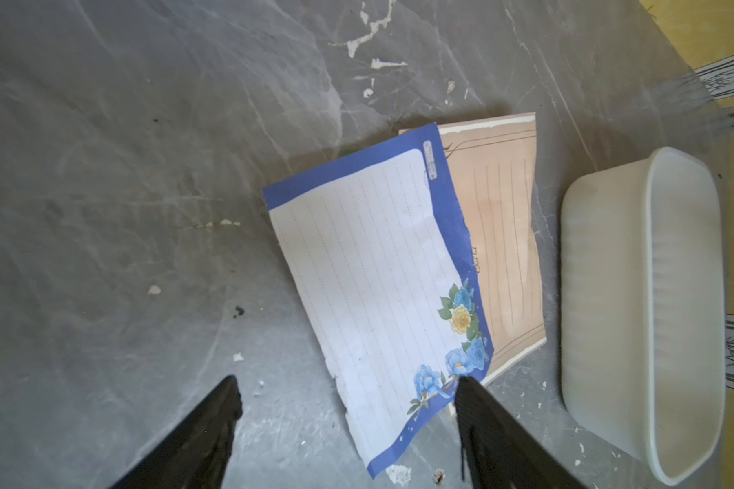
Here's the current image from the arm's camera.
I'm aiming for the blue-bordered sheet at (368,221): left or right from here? I'd say right.
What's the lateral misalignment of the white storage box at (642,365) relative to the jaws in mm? Looks like 217 mm to the right.
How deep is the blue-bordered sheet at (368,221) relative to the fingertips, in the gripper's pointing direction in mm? The blue-bordered sheet at (368,221): 90 mm.
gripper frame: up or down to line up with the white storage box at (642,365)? For pointing at the white storage box at (642,365), the required vertical shift in gripper coordinates is down.
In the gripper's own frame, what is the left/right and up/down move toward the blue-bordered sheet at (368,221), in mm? It's 14 mm to the right and 21 mm up.
